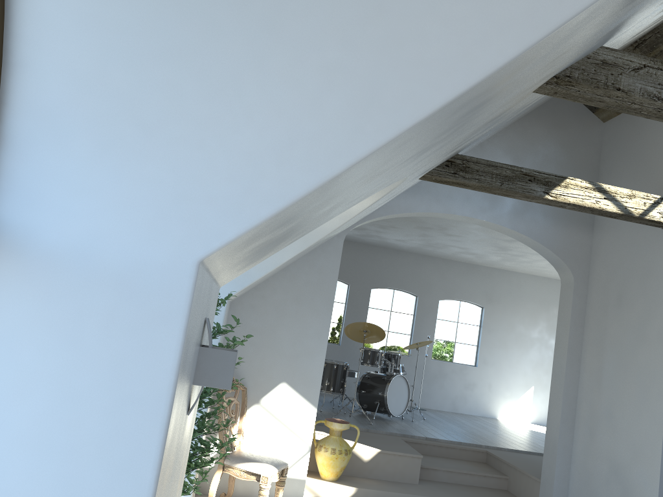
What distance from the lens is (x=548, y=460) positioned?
612 centimetres

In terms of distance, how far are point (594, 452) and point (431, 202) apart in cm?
296

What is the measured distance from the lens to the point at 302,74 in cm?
133

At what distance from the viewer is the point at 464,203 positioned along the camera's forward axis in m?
6.15

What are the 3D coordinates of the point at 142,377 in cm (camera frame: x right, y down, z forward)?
(-43, 29, 130)

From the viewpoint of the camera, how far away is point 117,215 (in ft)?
4.38

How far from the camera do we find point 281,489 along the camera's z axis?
5170 millimetres

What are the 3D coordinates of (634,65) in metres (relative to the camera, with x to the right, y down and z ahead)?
(1.54, -0.93, 2.92)

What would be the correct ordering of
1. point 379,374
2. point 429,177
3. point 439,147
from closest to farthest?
point 439,147 → point 429,177 → point 379,374

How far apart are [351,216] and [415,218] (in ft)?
13.1

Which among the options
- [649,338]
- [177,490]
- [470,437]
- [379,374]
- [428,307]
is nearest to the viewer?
[177,490]

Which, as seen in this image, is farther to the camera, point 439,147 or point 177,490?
point 439,147

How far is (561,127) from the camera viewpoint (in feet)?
21.1

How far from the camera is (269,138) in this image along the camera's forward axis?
1.36 metres

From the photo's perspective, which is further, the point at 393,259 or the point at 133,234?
the point at 393,259

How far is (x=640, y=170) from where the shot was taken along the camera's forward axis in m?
5.74

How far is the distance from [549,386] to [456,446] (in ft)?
15.9

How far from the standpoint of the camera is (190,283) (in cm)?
135

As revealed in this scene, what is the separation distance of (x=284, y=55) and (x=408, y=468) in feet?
19.6

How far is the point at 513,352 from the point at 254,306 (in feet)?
24.3

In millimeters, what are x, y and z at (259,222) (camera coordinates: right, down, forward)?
(-174, -63, 1384)

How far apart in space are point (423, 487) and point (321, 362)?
1.97 metres

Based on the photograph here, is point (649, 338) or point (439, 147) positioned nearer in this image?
point (439, 147)
